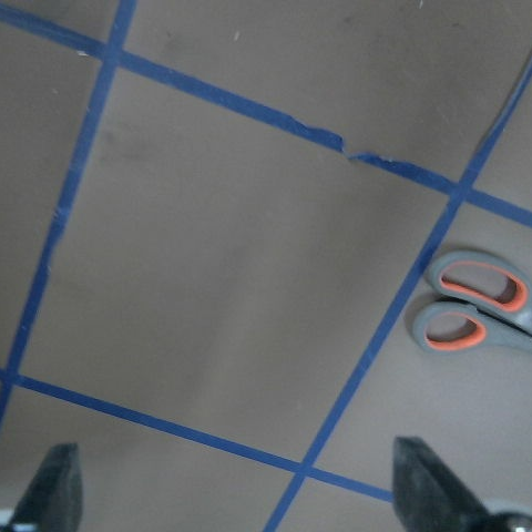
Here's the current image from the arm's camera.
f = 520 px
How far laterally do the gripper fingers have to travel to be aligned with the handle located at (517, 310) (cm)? right 20.7
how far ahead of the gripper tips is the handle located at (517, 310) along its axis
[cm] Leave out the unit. 19.5
